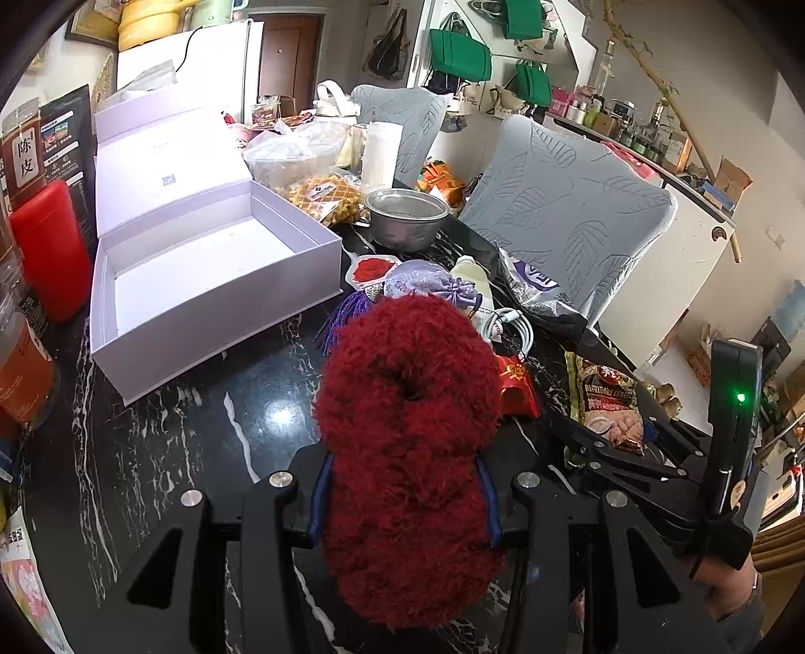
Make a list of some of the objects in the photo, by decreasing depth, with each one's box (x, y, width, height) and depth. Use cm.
gray chair: [352, 85, 95, 102], 59.8 cm
gray chair: [460, 116, 218, 208], 51.0 cm
white plastic bottle: [450, 256, 44, 73], 30.3 cm
metal bowl: [365, 189, 84, 63], 30.1 cm
white gift box: [90, 85, 251, 320], 29.2 cm
silver snack bag: [500, 249, 78, 68], 27.9 cm
white coiled cable: [480, 307, 54, 55], 27.2 cm
purple sachet: [383, 260, 97, 51], 25.0 cm
red snack packet: [497, 355, 43, 63], 20.5 cm

